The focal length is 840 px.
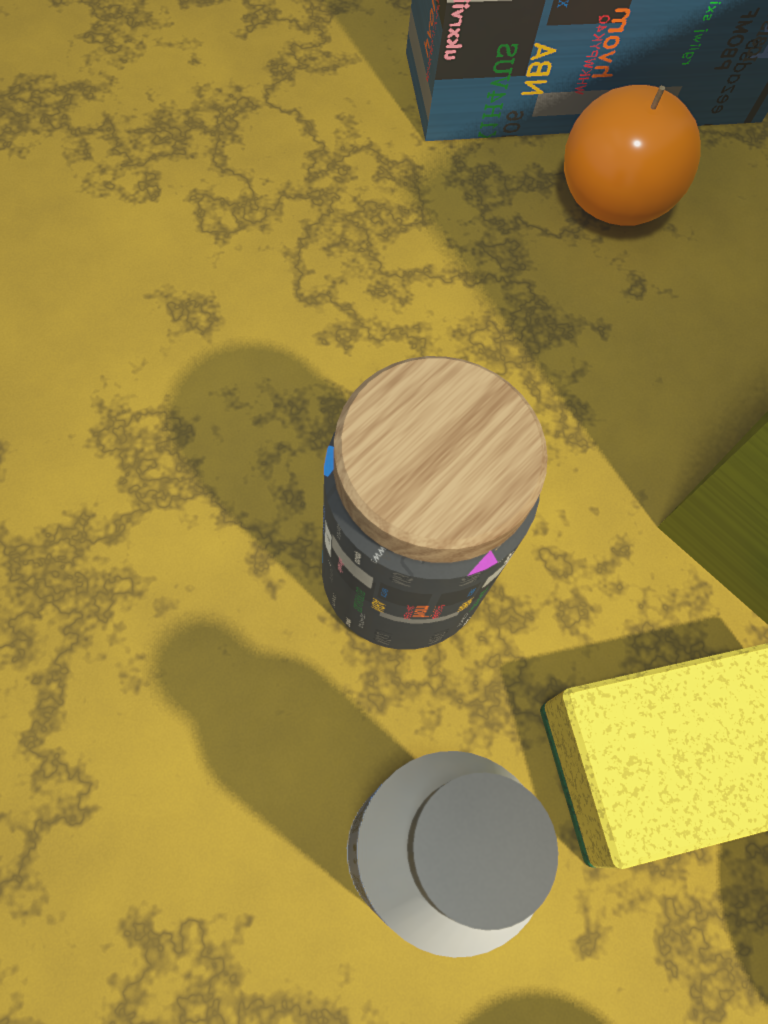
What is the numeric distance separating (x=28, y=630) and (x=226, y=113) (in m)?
0.271

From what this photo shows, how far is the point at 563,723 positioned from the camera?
0.293 meters

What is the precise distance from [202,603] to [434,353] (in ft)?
0.492

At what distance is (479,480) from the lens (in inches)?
8.90

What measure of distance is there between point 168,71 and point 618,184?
0.769 ft

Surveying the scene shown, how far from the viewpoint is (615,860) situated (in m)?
0.269

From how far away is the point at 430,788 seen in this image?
0.642ft

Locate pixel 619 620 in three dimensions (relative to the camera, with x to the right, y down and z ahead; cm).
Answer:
(9.4, 4.3, 33.5)

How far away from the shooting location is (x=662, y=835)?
0.272 meters

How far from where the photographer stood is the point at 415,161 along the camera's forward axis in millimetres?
417

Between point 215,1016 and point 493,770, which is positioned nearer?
point 493,770

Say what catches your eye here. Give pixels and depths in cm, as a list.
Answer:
- jar (426, 497): 22.3 cm

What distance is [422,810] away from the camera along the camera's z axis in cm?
17.4

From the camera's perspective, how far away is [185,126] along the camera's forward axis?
41.4cm

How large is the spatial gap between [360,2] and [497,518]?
36.7cm

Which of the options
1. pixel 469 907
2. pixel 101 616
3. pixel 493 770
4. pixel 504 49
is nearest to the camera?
pixel 469 907

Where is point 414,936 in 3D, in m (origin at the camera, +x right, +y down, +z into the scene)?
(0.007, 0.100, 0.198)

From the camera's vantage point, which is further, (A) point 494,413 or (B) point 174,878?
(B) point 174,878
